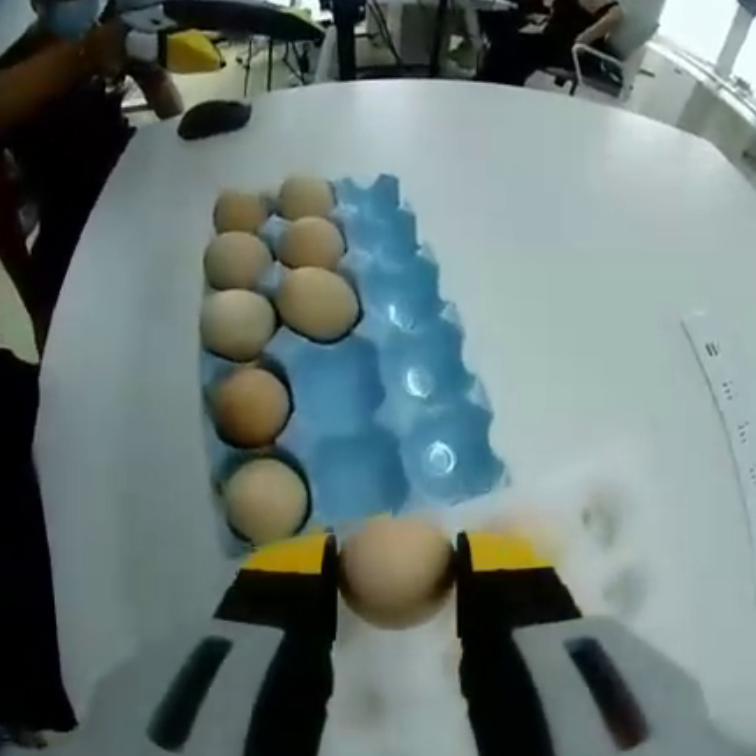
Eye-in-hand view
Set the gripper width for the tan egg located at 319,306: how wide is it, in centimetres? 4.5 cm
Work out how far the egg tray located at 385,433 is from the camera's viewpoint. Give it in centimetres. 17.6 cm
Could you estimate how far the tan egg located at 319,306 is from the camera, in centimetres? 18.8 cm
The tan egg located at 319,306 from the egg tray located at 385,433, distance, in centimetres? 7.3 cm
